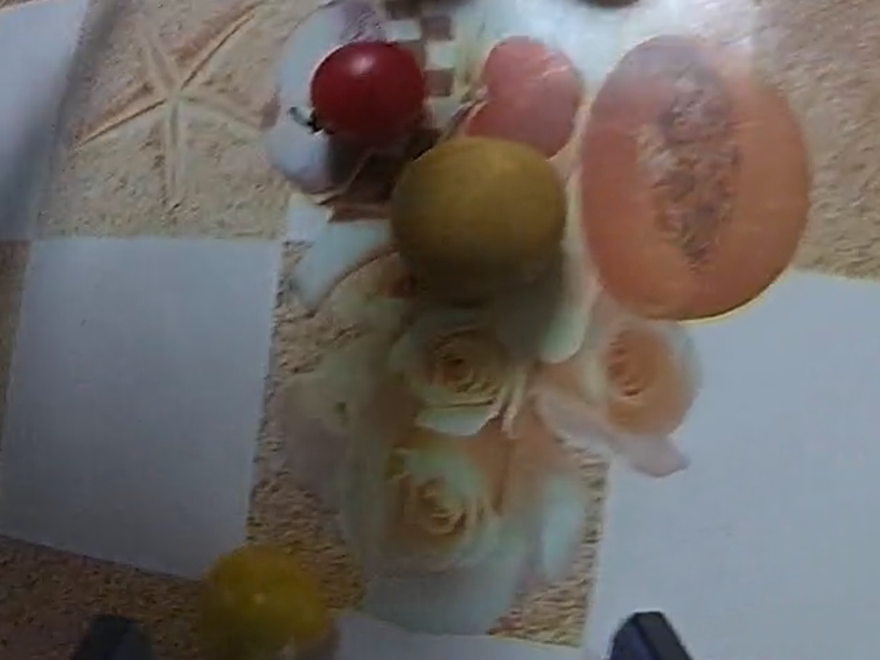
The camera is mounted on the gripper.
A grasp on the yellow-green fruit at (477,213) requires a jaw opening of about 2.7 centimetres.
